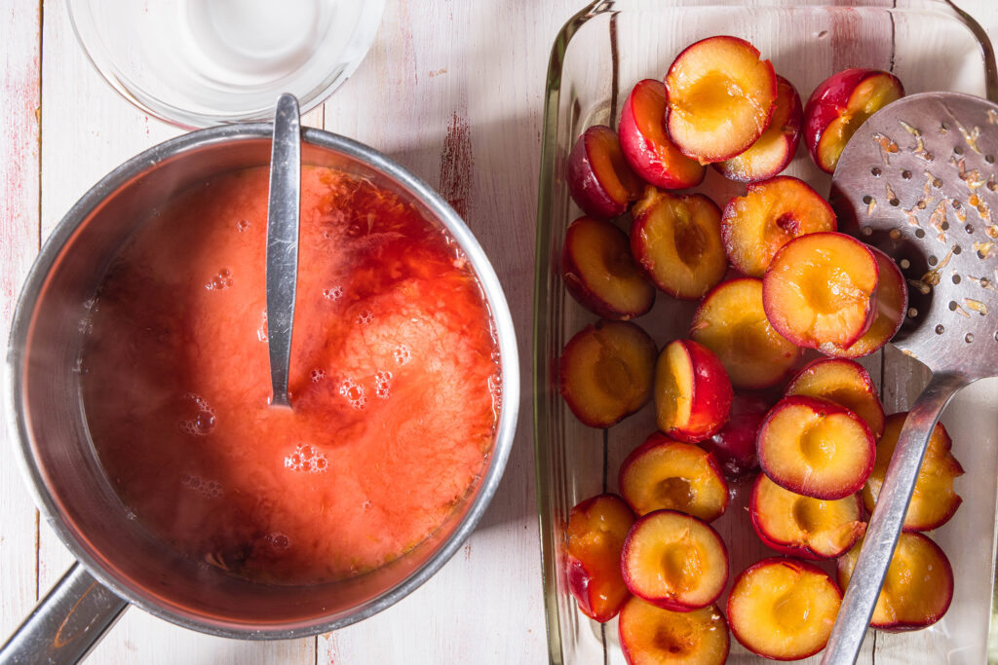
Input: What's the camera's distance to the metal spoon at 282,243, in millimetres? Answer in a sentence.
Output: The estimated depth of the metal spoon at 282,243 from the camera is 352mm.
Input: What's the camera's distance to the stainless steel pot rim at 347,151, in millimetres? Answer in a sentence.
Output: The estimated depth of the stainless steel pot rim at 347,151 from the camera is 355mm.
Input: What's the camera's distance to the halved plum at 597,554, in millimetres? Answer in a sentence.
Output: The estimated depth of the halved plum at 597,554 from the camera is 404mm.
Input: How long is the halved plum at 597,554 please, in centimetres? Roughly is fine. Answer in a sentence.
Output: Tip to tip, the halved plum at 597,554 measures about 5cm.
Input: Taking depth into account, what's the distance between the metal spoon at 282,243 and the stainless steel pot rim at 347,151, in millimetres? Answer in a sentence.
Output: The Euclidean distance from the metal spoon at 282,243 to the stainless steel pot rim at 347,151 measures 41mm.
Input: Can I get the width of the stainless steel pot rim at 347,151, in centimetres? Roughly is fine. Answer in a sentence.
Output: The true width of the stainless steel pot rim at 347,151 is 18cm.
